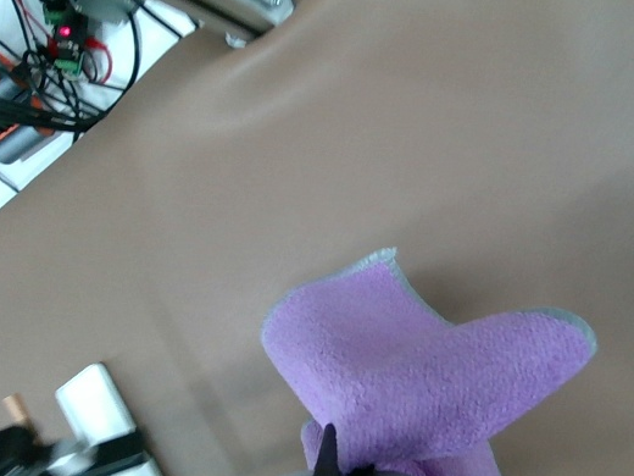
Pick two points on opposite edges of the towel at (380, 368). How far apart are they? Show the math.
True size ≈ 9.8 cm
Edges: (264, 327), (517, 418)
Size in the image = sqrt((517 - 264)^2 + (418 - 327)^2) = 269 px
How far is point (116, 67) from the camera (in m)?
0.565
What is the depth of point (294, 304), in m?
0.185
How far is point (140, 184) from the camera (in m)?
0.562
